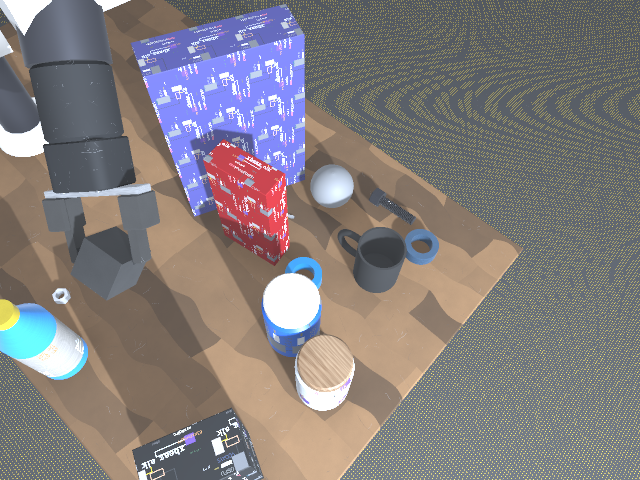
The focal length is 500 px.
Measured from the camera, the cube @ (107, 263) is 40.3 centimeters away.
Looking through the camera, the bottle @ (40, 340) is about 55.9 centimeters away.
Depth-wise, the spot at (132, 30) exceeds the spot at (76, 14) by 62.4 centimeters.
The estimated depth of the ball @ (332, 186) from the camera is 73.7 centimeters.
